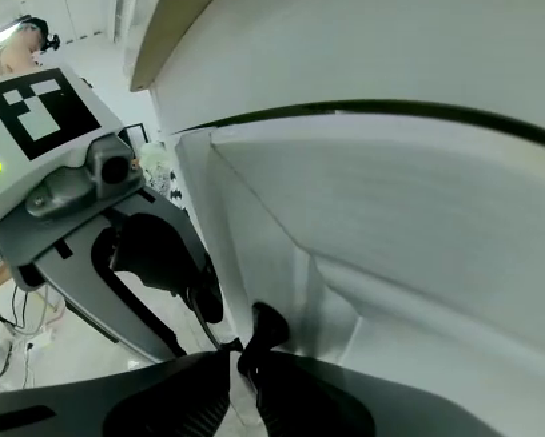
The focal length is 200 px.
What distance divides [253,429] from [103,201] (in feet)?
2.111

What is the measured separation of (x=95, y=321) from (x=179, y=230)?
0.276ft

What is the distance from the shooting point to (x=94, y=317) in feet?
0.223

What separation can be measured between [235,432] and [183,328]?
0.448m

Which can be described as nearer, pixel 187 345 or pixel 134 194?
pixel 134 194

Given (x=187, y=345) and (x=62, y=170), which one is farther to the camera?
(x=187, y=345)

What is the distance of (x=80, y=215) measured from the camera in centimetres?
8.8

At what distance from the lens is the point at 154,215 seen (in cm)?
12.7

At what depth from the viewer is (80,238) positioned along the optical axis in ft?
0.273

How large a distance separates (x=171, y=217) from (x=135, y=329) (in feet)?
0.280

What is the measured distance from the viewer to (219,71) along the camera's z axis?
0.133 meters

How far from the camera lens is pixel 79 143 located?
8.3 cm

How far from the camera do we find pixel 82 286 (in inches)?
2.80

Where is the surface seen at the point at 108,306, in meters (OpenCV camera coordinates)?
(-0.082, 0.042, 0.075)

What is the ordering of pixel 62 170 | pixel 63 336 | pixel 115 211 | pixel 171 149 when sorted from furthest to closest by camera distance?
pixel 63 336 → pixel 171 149 → pixel 115 211 → pixel 62 170

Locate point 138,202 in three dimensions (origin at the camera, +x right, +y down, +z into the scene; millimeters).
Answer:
(-94, -14, 125)

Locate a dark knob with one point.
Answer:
[267, 322]

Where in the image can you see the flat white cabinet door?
[448, 257]

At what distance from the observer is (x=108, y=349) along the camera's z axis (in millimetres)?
576
